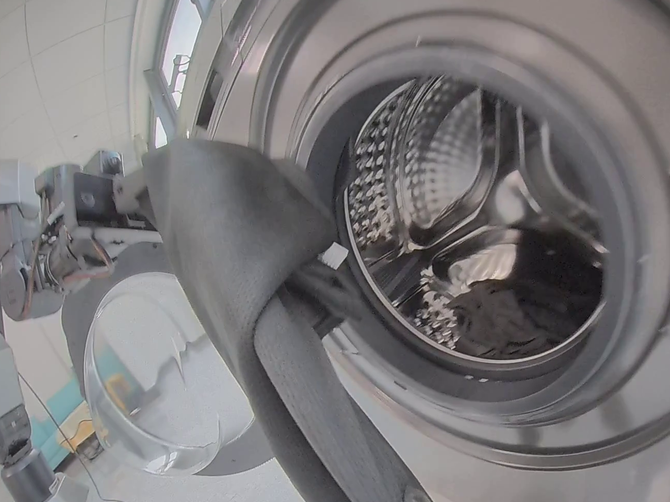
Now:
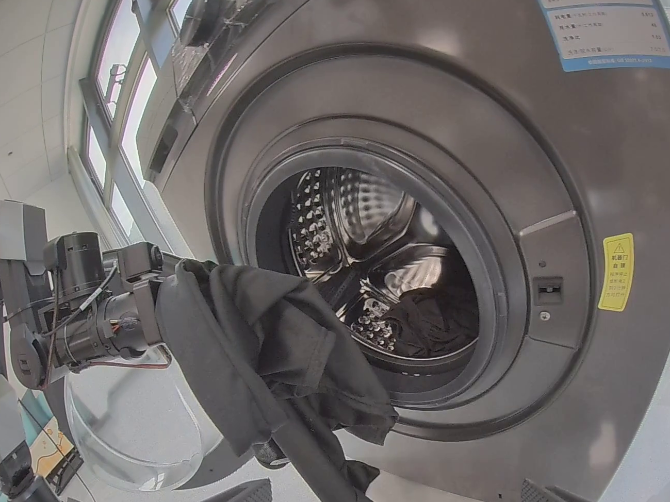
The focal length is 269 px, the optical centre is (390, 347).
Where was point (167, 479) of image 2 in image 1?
[179, 459]
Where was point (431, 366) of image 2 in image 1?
[503, 370]
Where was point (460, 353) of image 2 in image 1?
[545, 356]
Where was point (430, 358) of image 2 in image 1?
[503, 361]
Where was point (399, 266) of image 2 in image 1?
[466, 255]
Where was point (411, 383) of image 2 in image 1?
[477, 389]
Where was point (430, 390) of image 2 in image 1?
[504, 400]
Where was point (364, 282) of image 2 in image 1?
[426, 272]
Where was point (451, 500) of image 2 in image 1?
out of view
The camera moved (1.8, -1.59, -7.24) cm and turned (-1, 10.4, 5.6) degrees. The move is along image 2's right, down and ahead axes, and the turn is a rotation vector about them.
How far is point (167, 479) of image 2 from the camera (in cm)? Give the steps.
Same point in image 1: (179, 459)
Lens distortion: too large to triangulate
Estimated depth ≈ 29.5 cm
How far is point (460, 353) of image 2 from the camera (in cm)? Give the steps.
Same point in image 1: (545, 356)
Lens distortion: too large to triangulate
Estimated depth ≈ 34.6 cm
